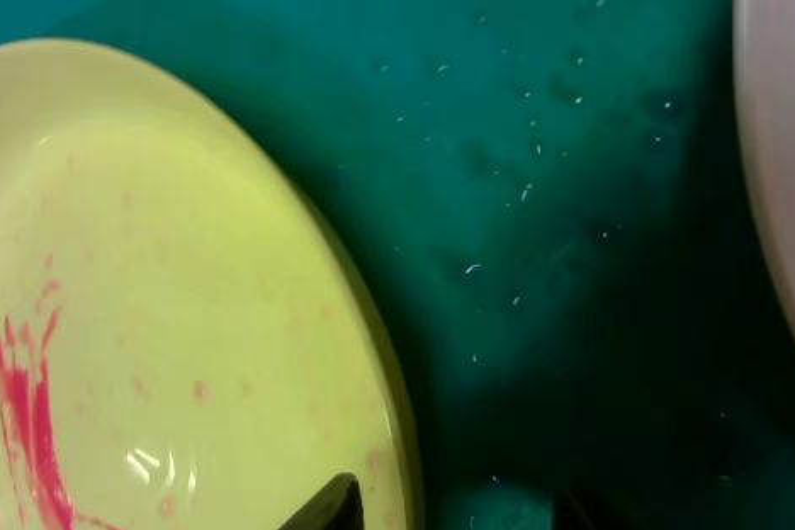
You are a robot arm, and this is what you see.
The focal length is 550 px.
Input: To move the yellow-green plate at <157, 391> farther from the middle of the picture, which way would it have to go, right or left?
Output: Left
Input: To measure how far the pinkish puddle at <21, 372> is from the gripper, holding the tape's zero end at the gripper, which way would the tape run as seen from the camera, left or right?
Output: Left
